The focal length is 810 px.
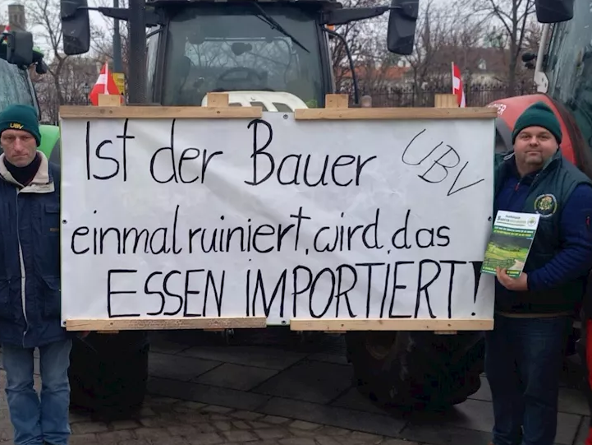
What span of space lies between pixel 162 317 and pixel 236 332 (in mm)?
948

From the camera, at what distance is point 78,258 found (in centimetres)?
384

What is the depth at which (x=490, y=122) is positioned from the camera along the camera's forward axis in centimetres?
408

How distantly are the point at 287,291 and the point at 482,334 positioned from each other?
1.09 m

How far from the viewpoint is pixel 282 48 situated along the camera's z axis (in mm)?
6013

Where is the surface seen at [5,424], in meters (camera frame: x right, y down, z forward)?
(-1.72, 1.19, 4.64)

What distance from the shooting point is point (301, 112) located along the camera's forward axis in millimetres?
3983

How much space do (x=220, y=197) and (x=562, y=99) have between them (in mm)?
2902

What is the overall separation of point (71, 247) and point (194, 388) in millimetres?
1990

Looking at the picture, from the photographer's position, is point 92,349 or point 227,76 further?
point 227,76

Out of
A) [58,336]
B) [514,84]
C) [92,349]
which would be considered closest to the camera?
[58,336]

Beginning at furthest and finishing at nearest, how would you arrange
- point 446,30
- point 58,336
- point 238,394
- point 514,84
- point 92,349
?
1. point 446,30
2. point 514,84
3. point 238,394
4. point 92,349
5. point 58,336

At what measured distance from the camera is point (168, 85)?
5956mm

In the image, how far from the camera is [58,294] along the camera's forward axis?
3837 mm

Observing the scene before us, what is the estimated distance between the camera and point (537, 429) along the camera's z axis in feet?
13.0

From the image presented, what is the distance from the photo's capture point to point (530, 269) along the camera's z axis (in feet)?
12.6

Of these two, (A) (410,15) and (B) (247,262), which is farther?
(A) (410,15)

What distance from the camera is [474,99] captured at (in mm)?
20575

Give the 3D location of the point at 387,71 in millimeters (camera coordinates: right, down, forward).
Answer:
(3096, -5114, 28145)

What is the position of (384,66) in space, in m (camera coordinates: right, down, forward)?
(2.78, -4.95, 26.24)

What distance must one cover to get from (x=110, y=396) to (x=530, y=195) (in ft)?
8.59

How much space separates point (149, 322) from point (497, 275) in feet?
5.47
